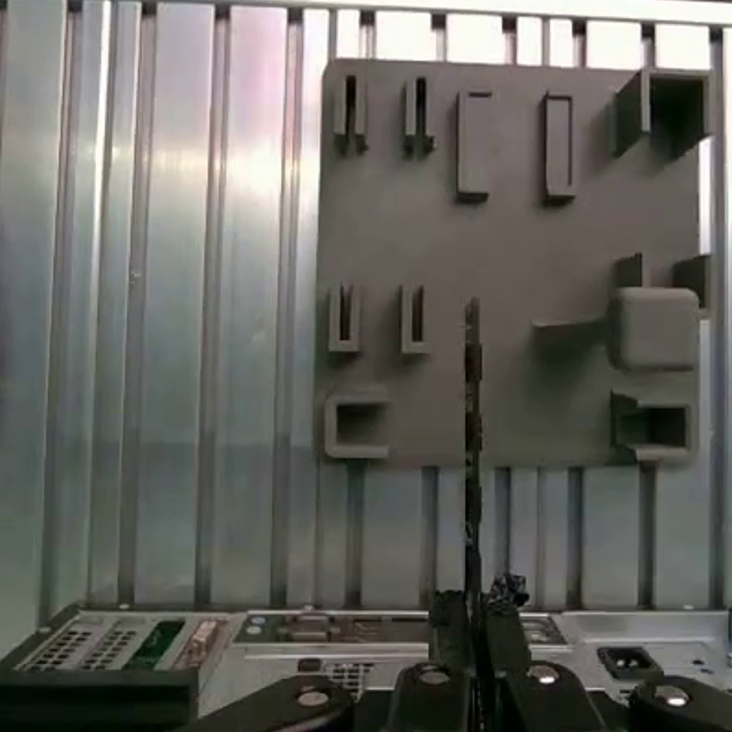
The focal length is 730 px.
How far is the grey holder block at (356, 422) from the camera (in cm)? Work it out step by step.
Real span ≈ 3.3 cm
Opposite edges: (356, 390), (356, 458)
Span in pixels = 458 − 390 = 68 px
Depth = focal length × real span ÷ span in pixels = 730 × 3.3 ÷ 68 = 35.4 cm
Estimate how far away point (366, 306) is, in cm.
38.6
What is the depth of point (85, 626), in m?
0.35
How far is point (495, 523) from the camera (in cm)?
39.2
